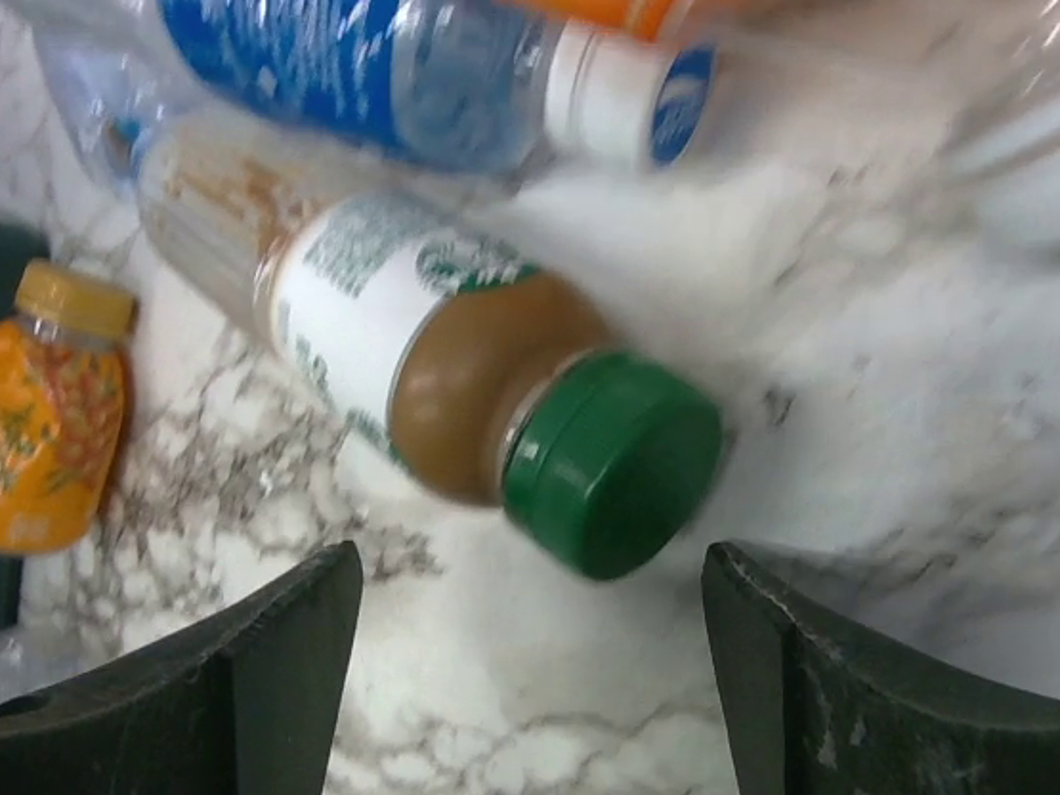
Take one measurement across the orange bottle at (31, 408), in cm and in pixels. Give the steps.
Real size ≈ 12.0 cm
Opposite edges: (20, 554), (43, 260)
Apparent size = √((43 − 20)² + (554 − 260)²) = 295 px
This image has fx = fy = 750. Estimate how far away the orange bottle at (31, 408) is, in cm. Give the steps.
Distance from the camera = focal length × real size ÷ apparent size = 750 × 12.0 ÷ 295 = 30.5 cm
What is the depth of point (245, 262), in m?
0.168
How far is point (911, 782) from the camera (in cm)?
6.1
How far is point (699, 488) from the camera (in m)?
0.144
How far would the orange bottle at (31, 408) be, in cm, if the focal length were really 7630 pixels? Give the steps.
Distance from the camera = focal length × real size ÷ apparent size = 7630 × 12.0 ÷ 295 = 310.4 cm
